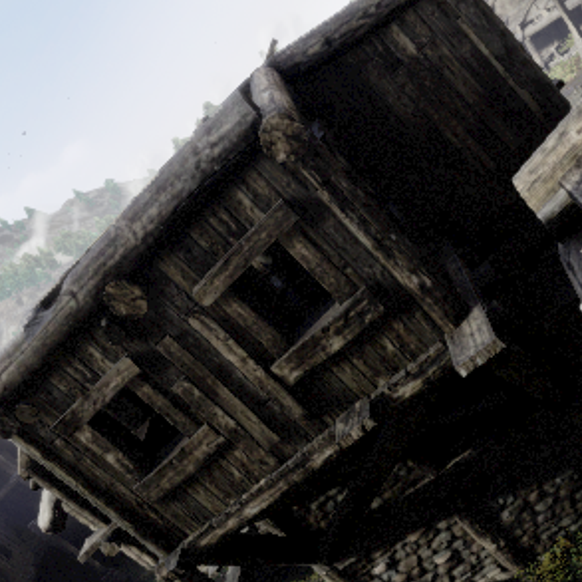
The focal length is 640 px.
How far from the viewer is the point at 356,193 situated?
619 centimetres

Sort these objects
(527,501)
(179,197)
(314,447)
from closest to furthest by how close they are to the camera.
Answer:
(179,197) → (314,447) → (527,501)

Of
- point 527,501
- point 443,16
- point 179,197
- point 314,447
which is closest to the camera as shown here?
point 179,197

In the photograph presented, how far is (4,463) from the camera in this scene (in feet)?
88.3

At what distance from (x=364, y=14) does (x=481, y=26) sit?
53.5 inches

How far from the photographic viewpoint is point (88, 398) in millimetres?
7090

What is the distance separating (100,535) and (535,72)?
9375 millimetres

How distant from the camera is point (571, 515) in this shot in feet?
31.1

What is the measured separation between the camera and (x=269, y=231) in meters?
6.25

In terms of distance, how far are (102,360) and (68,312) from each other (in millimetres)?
619

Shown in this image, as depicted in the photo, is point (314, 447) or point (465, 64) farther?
point (465, 64)

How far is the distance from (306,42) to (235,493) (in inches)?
212

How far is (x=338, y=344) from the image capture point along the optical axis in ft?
21.4

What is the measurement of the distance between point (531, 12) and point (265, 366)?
38.1 meters

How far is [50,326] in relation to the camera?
6.85m

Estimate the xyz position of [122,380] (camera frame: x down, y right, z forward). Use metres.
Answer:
(1.00, -1.78, 6.96)

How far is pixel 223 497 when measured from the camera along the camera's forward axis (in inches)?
292

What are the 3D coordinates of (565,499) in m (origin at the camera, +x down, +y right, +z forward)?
(3.32, 4.38, 9.38)

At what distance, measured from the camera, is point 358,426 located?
641 cm

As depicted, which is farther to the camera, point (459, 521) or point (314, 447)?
point (459, 521)

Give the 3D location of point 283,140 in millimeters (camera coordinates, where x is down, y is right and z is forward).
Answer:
(-1300, -39, 6000)

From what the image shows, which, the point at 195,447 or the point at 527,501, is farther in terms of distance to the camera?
the point at 527,501

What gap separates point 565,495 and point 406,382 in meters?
4.75
